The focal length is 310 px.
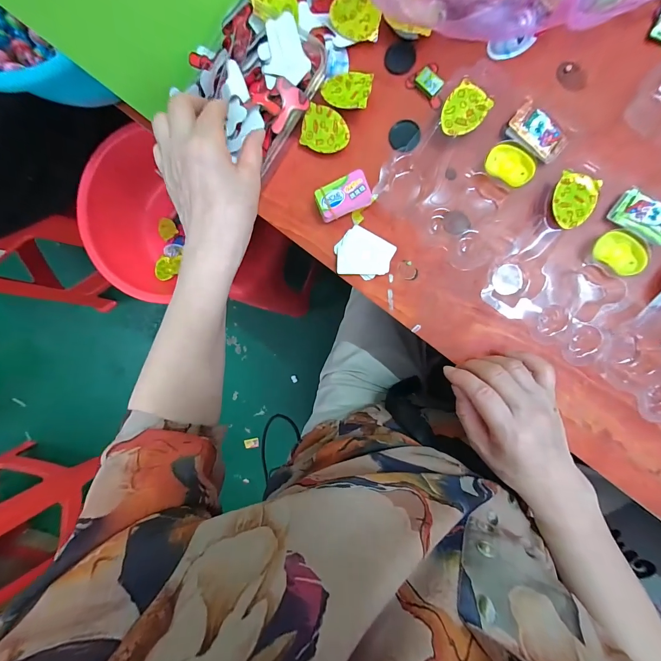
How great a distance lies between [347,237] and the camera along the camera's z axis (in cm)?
34.3

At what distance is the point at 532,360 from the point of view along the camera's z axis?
0.289m

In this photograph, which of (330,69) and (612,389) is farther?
(330,69)

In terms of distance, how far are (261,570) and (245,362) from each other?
0.952 m

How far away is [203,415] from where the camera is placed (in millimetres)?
315

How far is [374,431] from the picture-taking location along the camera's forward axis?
0.368m

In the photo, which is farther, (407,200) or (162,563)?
(407,200)

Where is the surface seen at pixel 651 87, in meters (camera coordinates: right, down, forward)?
(0.297, -0.224, 0.291)

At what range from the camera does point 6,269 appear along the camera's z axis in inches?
35.68

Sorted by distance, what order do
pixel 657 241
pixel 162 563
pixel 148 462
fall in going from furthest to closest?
pixel 657 241
pixel 148 462
pixel 162 563

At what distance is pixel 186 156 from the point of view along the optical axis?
0.856 feet

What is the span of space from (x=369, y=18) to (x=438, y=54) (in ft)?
0.254

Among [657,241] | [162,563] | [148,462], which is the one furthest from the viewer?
[657,241]

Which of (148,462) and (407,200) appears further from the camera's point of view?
(407,200)

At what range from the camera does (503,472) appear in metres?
0.275

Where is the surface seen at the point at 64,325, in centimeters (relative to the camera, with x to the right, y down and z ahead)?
(-98.5, -1.4, 117.8)

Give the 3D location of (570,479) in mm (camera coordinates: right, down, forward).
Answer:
(210, 131, 266)

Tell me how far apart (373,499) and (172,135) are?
0.337 metres

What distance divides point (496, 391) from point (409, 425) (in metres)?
0.127

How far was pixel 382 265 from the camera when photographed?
34.0cm

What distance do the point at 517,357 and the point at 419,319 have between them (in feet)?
0.333

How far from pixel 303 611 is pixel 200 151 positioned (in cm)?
31.6

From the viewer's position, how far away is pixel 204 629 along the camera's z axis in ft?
0.470
